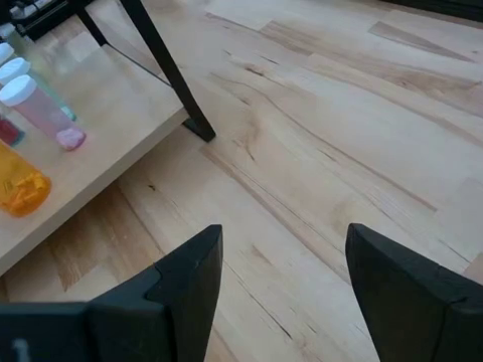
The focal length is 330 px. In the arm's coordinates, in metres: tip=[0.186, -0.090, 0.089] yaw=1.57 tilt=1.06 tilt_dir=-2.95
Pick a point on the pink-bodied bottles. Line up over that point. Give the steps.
Pink-bodied bottles: at (40, 101)
Where the gripper would land: (329, 320)
Gap right in the image ≈ -0.182 m
Gap up in the image ≈ 0.149 m
Image right, in the arm's axes = (cos(yaw), sin(yaw)) = (cos(1.57), sin(1.57)) = (0.001, 1.000)
Image up, in the arm's axes = (-sin(yaw), cos(yaw)) = (-1.000, 0.001)
Move = gap right × image right + gap up × image up = -0.182 × (0.001, 1.000) + 0.149 × (-1.000, 0.001) = (-0.149, -0.182) m
New position = tip + move = (0.186, -0.090) + (-0.149, -0.182) = (0.037, -0.272) m
Length of the move = √((-0.149)² + (-0.182)²) = 0.235 m
Lined up already (within 0.02 m)? 0.235 ≥ 0.02, so no
